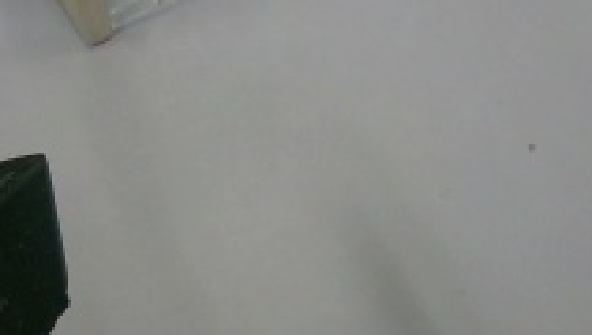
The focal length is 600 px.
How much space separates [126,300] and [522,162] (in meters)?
0.141

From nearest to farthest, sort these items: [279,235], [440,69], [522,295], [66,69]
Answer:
1. [522,295]
2. [279,235]
3. [440,69]
4. [66,69]

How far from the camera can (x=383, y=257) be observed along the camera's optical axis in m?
0.191

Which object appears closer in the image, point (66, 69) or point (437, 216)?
point (437, 216)

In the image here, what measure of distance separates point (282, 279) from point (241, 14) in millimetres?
118

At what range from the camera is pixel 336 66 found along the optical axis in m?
0.232

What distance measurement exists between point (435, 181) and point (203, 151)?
8.5 cm

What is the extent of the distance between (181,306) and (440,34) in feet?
0.467

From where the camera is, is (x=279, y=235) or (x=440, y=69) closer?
(x=279, y=235)

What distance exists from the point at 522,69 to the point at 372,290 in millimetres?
103

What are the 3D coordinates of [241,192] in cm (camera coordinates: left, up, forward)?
(1.9, -0.9, 21.0)

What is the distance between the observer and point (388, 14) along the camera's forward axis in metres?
0.242

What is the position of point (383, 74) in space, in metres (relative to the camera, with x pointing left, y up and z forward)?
(-0.034, 0.035, 0.228)

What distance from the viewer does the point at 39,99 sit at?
243 mm

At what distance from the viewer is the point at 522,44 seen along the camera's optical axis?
0.744 ft

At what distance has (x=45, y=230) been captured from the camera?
8.4 cm

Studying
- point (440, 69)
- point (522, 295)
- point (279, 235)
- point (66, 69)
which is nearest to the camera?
point (522, 295)

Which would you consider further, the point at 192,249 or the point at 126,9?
the point at 126,9

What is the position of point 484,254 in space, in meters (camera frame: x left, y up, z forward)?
(-0.060, -0.028, 0.187)

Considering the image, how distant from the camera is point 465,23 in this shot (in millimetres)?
236

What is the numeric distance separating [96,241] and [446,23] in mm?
156

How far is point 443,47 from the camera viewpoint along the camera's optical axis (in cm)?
23.1

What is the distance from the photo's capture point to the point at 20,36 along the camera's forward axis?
262 mm
